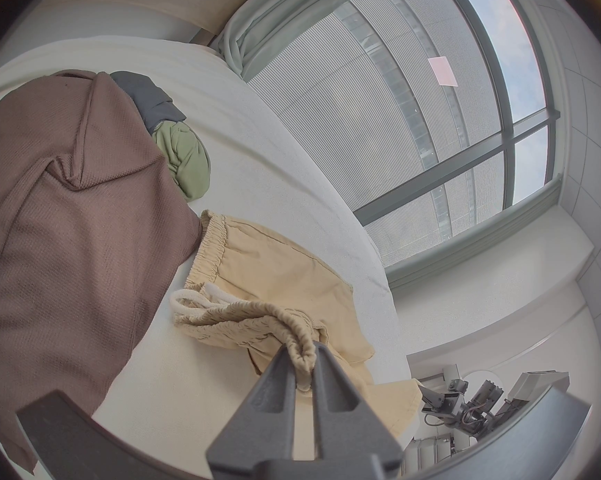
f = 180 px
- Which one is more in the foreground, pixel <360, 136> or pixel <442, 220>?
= pixel <360, 136>
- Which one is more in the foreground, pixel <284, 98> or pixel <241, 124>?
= pixel <241, 124>
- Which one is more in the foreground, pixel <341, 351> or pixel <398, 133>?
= pixel <341, 351>
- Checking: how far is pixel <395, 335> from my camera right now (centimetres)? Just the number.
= 83.4
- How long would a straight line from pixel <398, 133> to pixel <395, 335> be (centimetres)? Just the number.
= 132.0
